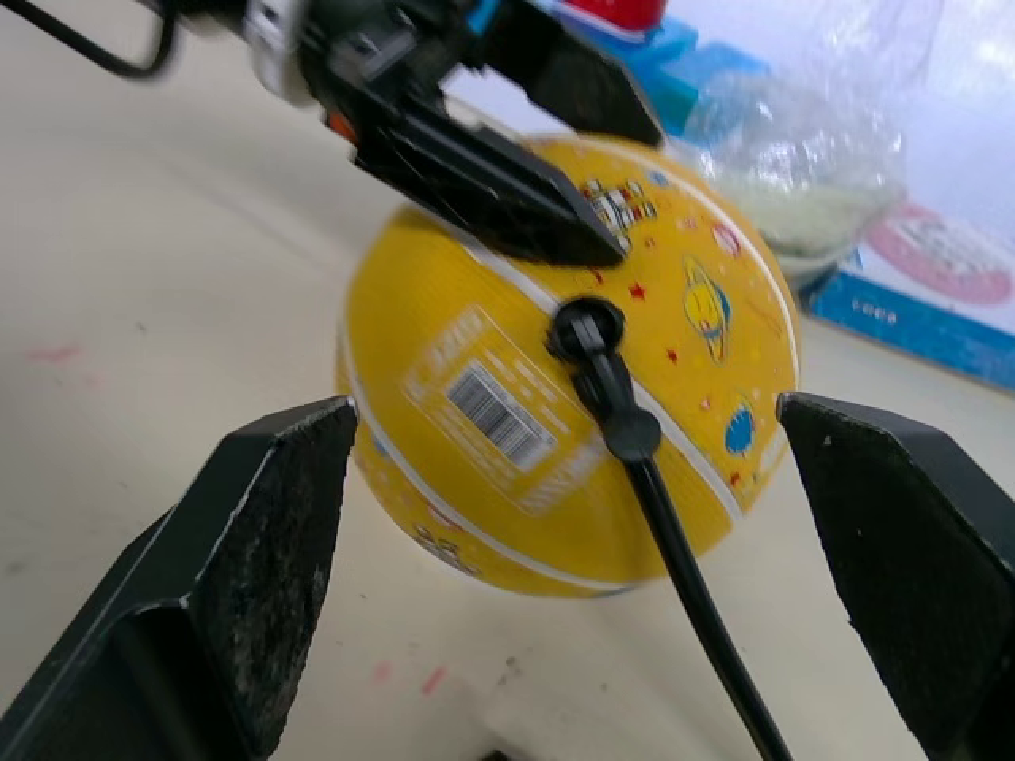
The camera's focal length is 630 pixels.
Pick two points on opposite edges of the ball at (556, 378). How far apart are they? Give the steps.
Physical size ≈ 14.6 cm
Edge pixels: (367, 479), (774, 263)
Size in the image = √((774 − 367)² + (479 − 263)²) = 461 px
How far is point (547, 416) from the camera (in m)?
0.166
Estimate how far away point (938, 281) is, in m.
0.438
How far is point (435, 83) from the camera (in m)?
0.179
